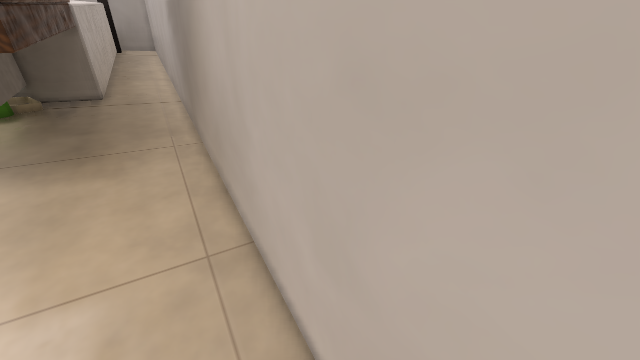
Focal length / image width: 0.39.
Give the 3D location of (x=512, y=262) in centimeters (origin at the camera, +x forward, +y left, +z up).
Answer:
(12.4, -9.1, -3.9)

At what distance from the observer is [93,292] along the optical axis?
463 mm

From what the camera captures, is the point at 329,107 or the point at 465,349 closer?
the point at 465,349

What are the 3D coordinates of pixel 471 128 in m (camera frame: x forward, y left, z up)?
(0.127, -0.074, 0.025)

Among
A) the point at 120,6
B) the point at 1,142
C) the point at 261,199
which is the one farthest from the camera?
the point at 120,6

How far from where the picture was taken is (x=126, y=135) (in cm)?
102.1

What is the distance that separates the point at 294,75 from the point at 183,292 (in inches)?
17.19

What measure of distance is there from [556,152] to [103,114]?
1556mm

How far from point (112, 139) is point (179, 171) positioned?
1.270 feet

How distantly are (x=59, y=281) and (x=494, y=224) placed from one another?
0.678 m

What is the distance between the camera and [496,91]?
115 millimetres

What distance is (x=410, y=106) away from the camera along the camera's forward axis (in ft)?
0.509

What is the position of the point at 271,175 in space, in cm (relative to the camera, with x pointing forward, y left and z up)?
(39.8, 7.4, 0.7)

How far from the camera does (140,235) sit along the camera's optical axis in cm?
58.6

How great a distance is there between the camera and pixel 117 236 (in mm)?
578

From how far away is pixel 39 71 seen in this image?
1187 mm

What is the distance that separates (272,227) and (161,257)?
0.893 feet

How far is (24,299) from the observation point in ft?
1.450

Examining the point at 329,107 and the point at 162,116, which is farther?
the point at 162,116

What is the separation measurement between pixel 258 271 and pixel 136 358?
0.219 m

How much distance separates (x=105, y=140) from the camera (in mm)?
969

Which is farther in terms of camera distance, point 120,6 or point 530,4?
point 120,6

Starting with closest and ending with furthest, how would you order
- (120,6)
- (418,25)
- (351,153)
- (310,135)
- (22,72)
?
1. (418,25)
2. (351,153)
3. (310,135)
4. (22,72)
5. (120,6)
